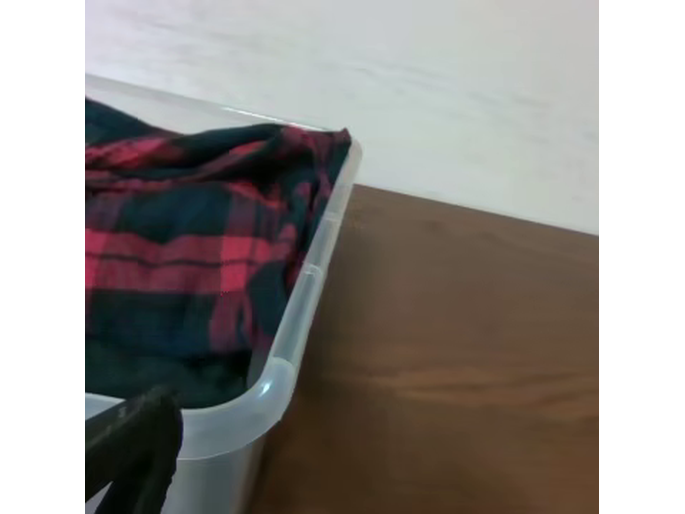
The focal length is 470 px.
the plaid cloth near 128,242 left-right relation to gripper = left
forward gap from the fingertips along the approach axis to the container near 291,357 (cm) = 5.3
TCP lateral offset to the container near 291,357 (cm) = left 3.9
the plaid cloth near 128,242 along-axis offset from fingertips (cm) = 11.2
